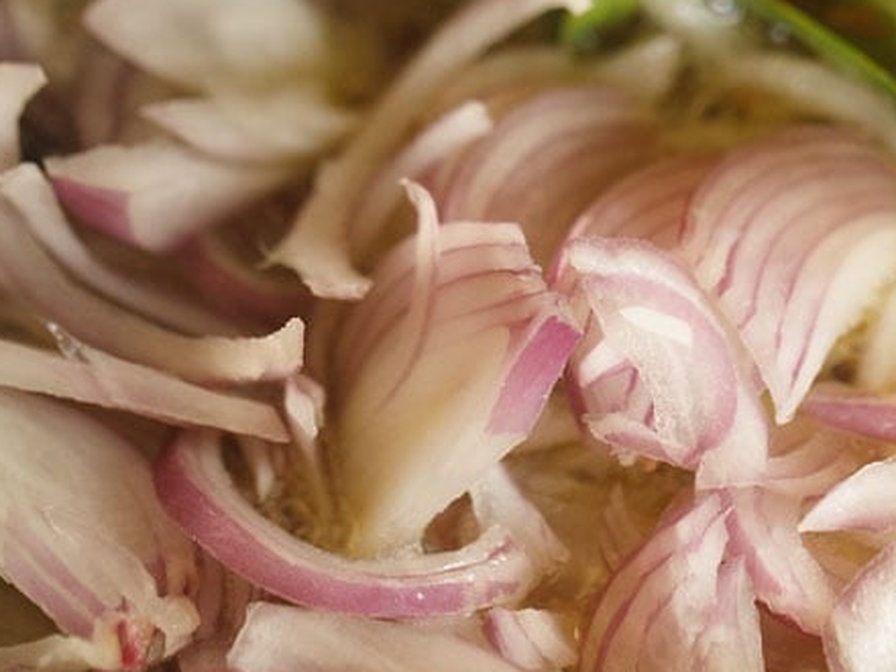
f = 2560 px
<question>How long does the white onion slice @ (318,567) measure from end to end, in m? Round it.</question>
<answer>0.04 m</answer>
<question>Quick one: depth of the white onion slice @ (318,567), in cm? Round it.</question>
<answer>26 cm</answer>
